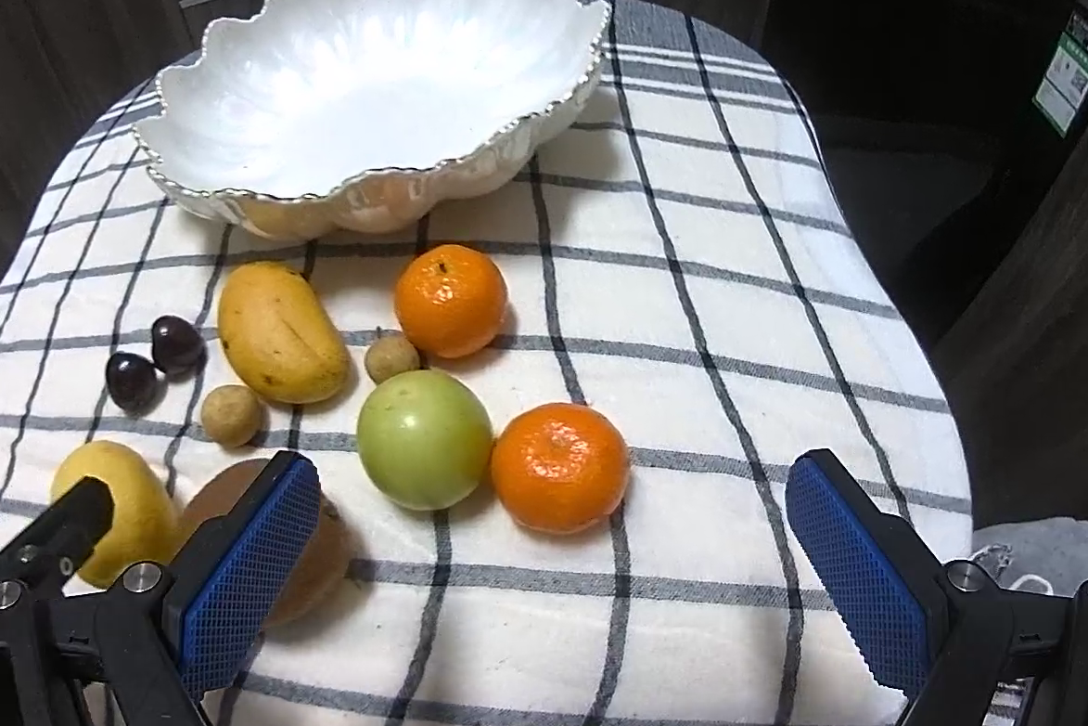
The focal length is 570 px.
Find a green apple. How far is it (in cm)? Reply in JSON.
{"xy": [422, 430], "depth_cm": 17.4}
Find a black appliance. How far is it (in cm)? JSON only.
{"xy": [953, 3], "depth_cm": 37.1}
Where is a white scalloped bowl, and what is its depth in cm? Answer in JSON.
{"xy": [376, 95], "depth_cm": 35.6}
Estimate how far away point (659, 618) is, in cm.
17.0
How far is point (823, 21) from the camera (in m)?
0.634
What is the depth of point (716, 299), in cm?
25.5
